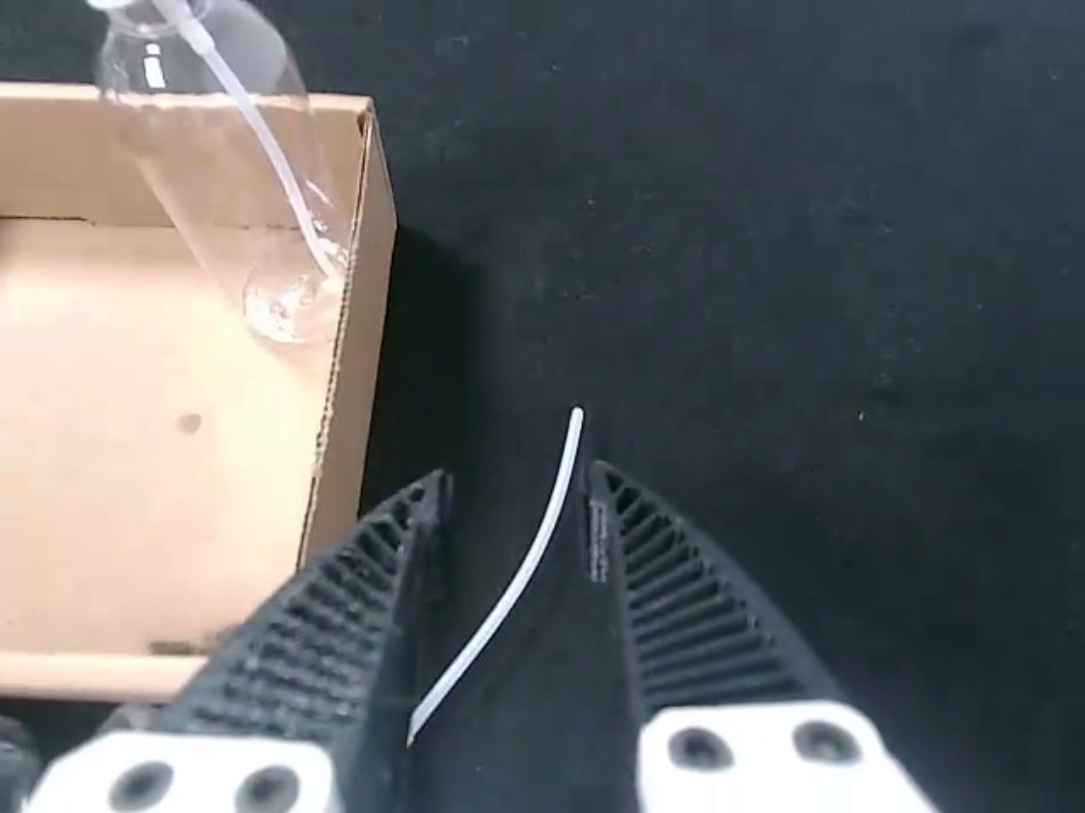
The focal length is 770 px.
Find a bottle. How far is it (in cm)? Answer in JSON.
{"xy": [200, 85], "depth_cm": 15.1}
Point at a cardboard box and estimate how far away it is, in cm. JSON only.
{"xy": [182, 458], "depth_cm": 21.7}
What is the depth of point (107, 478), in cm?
21.5
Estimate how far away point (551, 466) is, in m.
0.21
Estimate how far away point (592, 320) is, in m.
0.23
